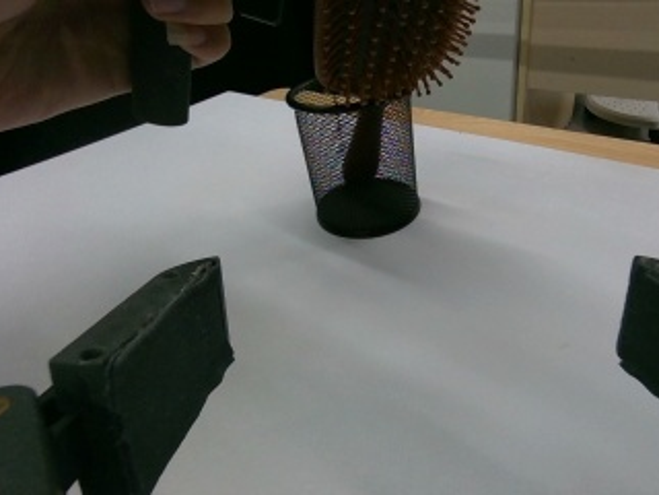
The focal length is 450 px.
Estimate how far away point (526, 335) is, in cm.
24.0
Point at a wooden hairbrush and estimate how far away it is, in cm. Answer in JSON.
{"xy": [390, 42], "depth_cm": 20.9}
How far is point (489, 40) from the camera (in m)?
1.42
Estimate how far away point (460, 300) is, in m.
0.27
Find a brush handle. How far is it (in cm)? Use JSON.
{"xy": [159, 60], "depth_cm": 22.4}
